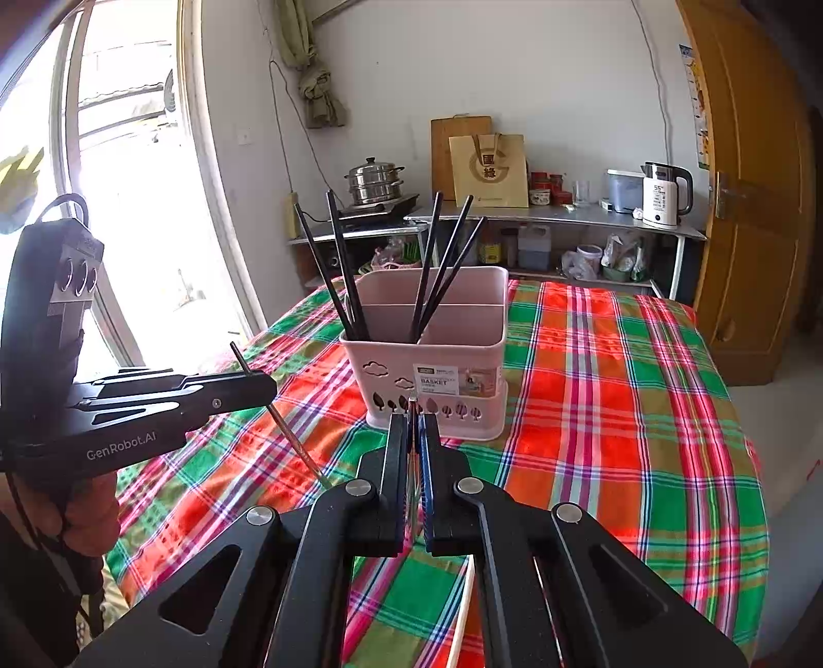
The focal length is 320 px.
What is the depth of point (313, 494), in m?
0.268
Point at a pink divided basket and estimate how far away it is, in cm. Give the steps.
Position in the image: (437, 370)
Edge pixels: (346, 352), (503, 353)
Size in pixels = √((503 − 346)² + (353 − 352)²) = 157 px
Real size ≈ 13.8 cm
Depth = focal length × real size ÷ size in pixels = 320 × 13.8 ÷ 157 = 28.1 cm
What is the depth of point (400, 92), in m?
1.264
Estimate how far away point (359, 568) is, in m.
0.202
